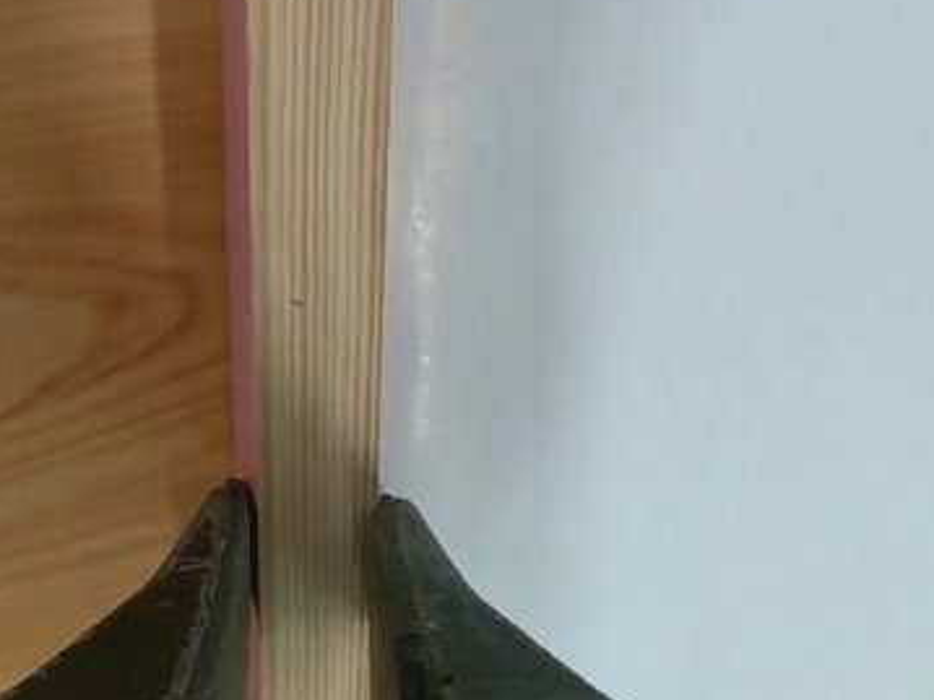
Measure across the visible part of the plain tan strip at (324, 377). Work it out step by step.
Real size ≈ 1.5 cm
Edge pixels: (258, 377), (378, 377)
Size in the image = 378 − 258 = 120 px
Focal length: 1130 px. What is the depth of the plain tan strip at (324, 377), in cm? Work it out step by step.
Distance from the camera = focal length × real size / size in the image = 1130 × 1.5 / 120 = 14.1 cm
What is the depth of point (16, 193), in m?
0.134
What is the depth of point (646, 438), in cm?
17.0
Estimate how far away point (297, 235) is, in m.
0.129
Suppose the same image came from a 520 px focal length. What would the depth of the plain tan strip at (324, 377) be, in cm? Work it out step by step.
Distance from the camera = focal length × real size / size in the image = 520 × 1.5 / 120 = 6.5 cm
